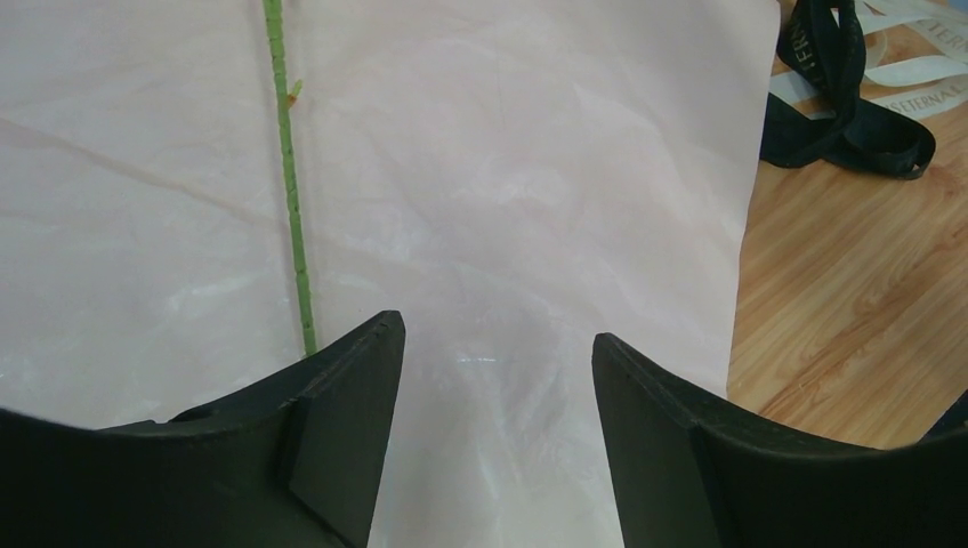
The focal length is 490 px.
the on-screen vertical direction for getting the black ribbon located at (869, 139) to the thin green stem located at (304, 296) is down
If the robot picked up the black ribbon located at (869, 139), it would carry it to the paper located at (529, 130) by moving it to the left in the frame.
the thin green stem located at (304, 296) is the destination; in depth from the camera, the black ribbon located at (869, 139) goes closer
